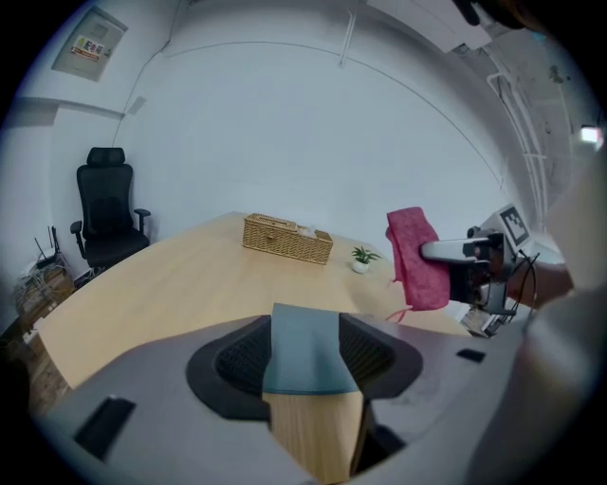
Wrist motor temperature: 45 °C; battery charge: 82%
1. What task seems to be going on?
Two grippers handling objects over a table
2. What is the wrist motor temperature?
The wrist motor temperature is 45 °C.
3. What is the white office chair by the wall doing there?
The office chair by the wall is black, not white, and it is just standing there empty.
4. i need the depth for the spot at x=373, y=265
62.5 centimetres
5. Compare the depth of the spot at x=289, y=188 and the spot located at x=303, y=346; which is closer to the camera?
the spot located at x=303, y=346
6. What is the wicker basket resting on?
The wicker basket is on the light wooden table.
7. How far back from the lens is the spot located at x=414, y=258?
17.1 centimetres
